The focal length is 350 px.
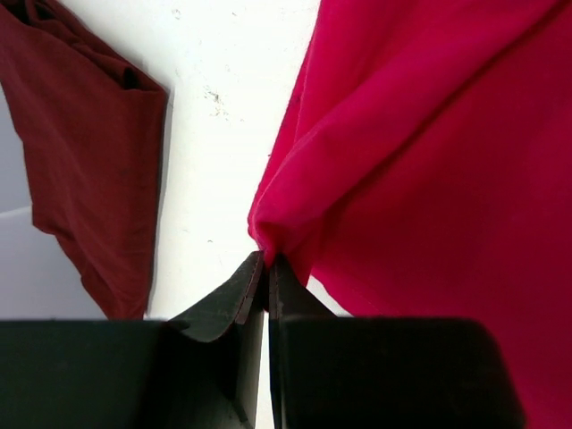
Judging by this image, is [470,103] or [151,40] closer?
[470,103]

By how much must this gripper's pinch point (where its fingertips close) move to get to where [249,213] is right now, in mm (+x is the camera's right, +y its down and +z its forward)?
(-12, -21, 39)

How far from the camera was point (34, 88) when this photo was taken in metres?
0.236

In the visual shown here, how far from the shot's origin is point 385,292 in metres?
0.148

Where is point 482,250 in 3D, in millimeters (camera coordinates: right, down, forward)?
(68, 10, 119)

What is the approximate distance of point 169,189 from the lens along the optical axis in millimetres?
248

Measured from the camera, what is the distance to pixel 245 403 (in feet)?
0.222

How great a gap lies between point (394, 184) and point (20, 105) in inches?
12.61

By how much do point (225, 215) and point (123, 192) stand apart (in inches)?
3.10

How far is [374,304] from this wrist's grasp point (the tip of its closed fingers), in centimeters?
5.0

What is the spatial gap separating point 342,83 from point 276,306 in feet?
0.262

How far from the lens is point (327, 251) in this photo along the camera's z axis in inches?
6.18

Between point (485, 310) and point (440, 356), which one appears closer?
point (440, 356)

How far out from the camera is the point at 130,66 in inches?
8.24

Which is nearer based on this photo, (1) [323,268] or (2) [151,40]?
(1) [323,268]

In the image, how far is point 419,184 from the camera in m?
0.125

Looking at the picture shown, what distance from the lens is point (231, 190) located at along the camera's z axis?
20.2 cm

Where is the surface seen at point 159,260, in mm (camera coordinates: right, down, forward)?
(-106, 35, 300)

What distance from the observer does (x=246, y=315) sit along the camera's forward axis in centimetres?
8.1

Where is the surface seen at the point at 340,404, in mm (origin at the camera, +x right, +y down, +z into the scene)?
(5, 16, 30)

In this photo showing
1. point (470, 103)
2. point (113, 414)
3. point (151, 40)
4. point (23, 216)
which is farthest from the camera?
point (23, 216)

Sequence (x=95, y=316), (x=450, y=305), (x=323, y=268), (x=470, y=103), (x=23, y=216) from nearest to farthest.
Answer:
(x=470, y=103) → (x=450, y=305) → (x=323, y=268) → (x=95, y=316) → (x=23, y=216)

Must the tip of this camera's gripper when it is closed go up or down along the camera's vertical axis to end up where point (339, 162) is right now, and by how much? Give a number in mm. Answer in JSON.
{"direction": "up", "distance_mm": 38}

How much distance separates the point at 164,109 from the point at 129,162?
0.040 meters

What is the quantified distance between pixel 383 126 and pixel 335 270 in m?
0.069

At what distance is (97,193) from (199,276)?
95 mm

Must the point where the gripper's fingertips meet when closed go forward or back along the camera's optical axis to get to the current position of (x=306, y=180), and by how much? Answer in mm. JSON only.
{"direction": "back", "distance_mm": 18}
